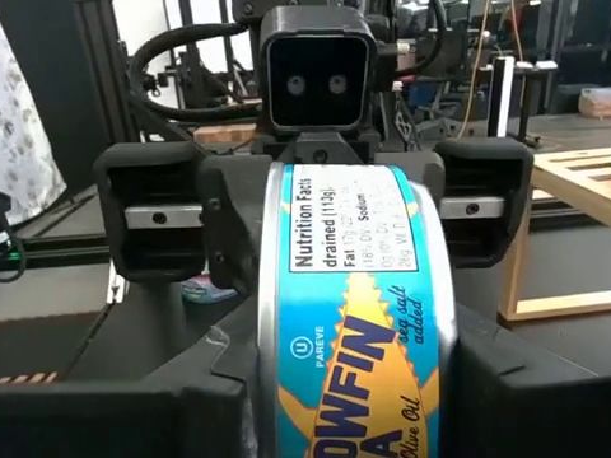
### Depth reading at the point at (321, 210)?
8.9cm

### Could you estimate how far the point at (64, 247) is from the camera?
64.5cm

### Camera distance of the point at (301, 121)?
19.4cm

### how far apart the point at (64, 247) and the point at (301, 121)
58.9cm

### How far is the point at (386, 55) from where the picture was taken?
18.9cm

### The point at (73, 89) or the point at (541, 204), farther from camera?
the point at (73, 89)

